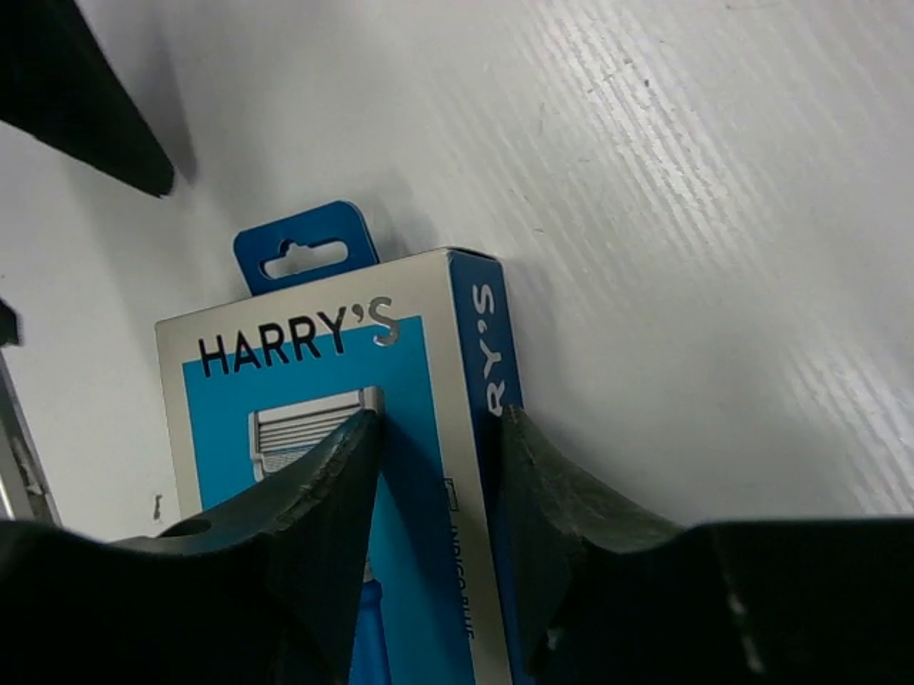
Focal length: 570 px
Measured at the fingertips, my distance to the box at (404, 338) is 24 mm.
